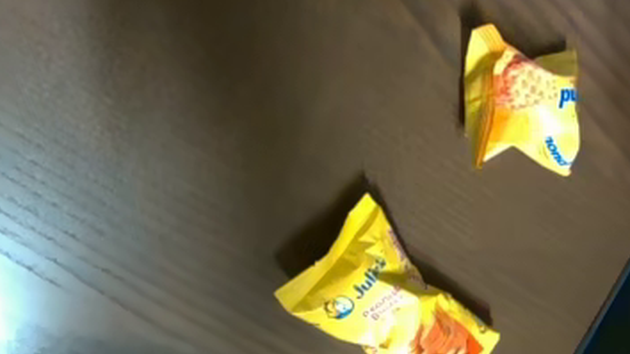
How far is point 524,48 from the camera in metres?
0.311

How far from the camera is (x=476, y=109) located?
28.6 centimetres

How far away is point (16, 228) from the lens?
23.4 cm

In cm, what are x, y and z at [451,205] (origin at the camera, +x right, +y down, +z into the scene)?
(6.9, 1.5, 31.0)

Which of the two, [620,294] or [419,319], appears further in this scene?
[620,294]

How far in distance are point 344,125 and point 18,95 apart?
145 mm

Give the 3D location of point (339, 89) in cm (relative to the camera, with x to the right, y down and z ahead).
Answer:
(1.0, -4.0, 27.8)

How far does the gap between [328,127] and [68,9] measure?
0.125 m

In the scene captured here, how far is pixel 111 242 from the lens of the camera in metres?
0.249

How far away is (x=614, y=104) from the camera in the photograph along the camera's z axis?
0.338 metres

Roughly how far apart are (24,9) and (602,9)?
0.283 metres

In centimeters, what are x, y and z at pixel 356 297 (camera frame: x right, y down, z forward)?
(1.9, 5.6, 26.7)

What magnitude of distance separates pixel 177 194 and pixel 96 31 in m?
0.077

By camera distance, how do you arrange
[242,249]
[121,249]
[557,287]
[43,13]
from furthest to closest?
1. [557,287]
2. [242,249]
3. [121,249]
4. [43,13]

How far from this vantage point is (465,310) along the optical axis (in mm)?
305

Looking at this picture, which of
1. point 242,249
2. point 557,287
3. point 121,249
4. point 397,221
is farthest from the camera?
point 557,287

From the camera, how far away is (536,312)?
34.2 cm

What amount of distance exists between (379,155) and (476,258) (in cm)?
8.3

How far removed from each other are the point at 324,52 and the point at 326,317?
12.3 centimetres

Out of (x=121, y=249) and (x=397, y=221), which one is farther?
(x=397, y=221)

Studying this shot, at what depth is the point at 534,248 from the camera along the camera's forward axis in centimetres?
33.4

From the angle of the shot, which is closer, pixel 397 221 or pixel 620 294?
pixel 397 221

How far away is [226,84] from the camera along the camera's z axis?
0.848ft
